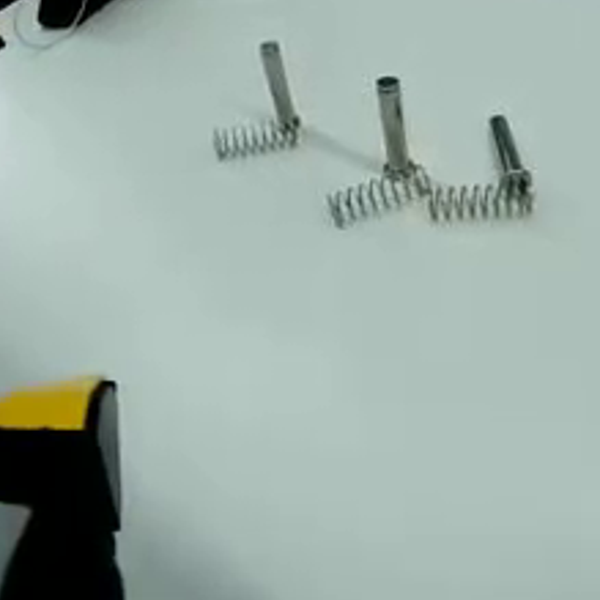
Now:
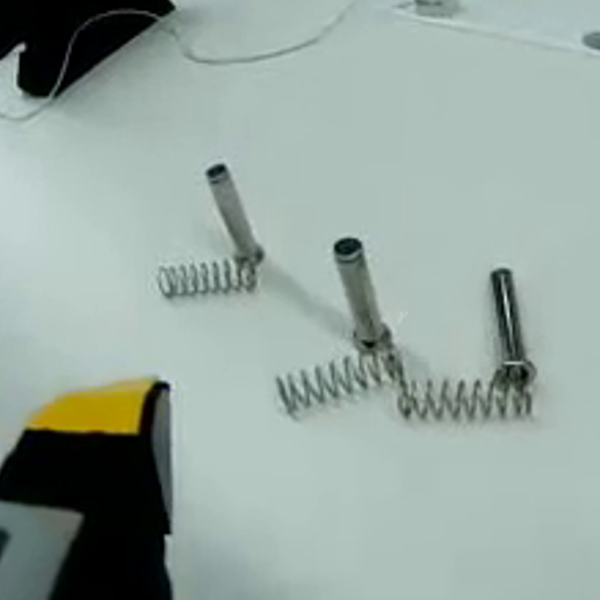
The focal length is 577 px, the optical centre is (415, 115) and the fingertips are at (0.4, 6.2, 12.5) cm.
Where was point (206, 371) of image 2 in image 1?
[260, 209]
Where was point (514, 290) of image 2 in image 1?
[509, 131]
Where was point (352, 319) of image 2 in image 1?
[384, 153]
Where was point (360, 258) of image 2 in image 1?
[396, 92]
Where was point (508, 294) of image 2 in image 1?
[504, 134]
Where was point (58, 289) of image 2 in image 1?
[115, 164]
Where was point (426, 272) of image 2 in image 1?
[438, 125]
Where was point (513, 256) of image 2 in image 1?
[507, 105]
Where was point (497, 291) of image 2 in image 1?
[496, 132]
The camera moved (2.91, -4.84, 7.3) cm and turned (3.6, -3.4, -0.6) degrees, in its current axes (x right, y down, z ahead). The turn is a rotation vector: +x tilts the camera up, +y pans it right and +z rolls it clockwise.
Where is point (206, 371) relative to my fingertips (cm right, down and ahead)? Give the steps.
In image 1: (260, 209)
Lens distortion: too large to triangulate
Estimated depth ≈ 23.0 cm
Right of the camera ≈ -9.4 cm
Down from the camera ≈ 11.5 cm
Offset = (right, down, depth) − fingertips = (-9.4, 11.5, 23.0) − (0.4, 6.2, 12.5) = (-9.8, 5.3, 10.5) cm
Between the fingers? no
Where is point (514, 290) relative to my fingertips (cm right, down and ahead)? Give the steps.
In image 1: (509, 131)
Lens distortion: small
Without the rotation = (509, 131) rotated by (-3.6, 3.4, 0.6) degrees = (545, 169)
Disparity in y = 169 − 290 = -121 px
Pixels from centre = 169 − 115 = 54 px
Depth = (focal length × move down − pixels from centre × move ahead) / disparity = (577 × (-4.84) − 54 × 7.3) / (-121) = (-2792.68 − 394.2) / (-121) = -3186.88 / (-121) = 26.3 cm
Right of the camera ≈ 4.7 cm
Down from the camera ≈ 8.3 cm
Offset = (right, down, depth) − fingertips = (4.7, 8.3, 26.3) − (0.4, 6.2, 12.5) = (4.3, 2.1, 13.8) cm
Between the fingers? no
